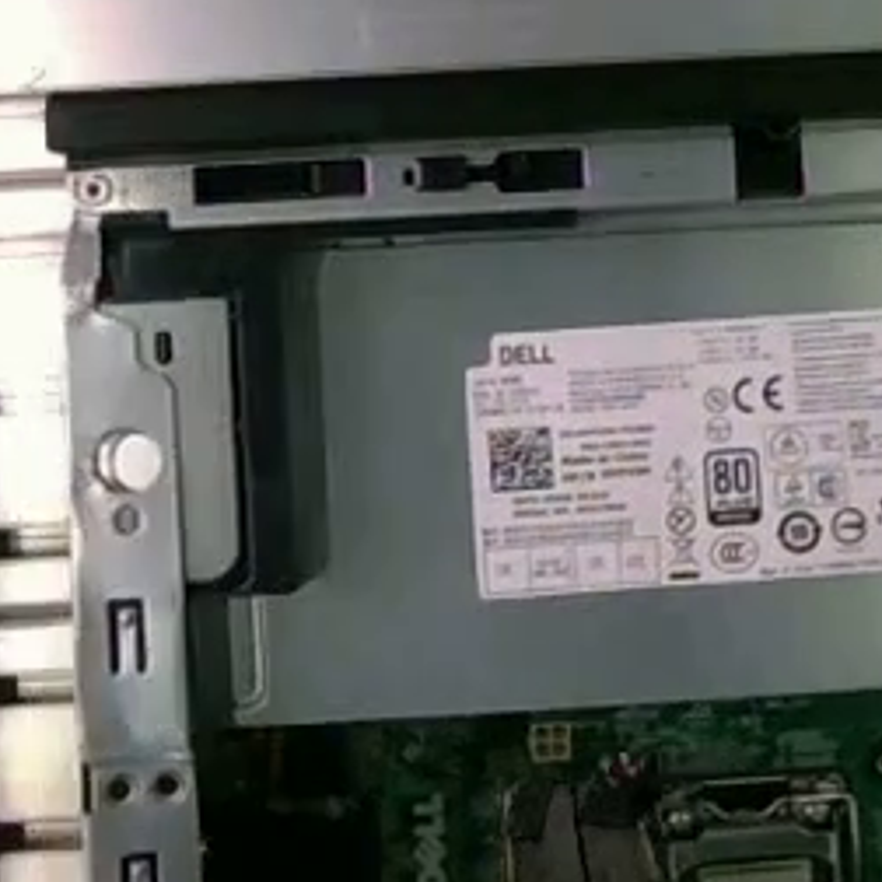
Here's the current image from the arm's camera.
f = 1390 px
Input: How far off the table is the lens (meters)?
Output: 0.380m
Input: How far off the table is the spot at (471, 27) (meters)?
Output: 0.000m
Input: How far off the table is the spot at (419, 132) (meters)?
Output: 0.166m
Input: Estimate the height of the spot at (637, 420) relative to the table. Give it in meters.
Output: 0.155m
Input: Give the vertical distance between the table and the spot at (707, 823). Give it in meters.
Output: 0.016m
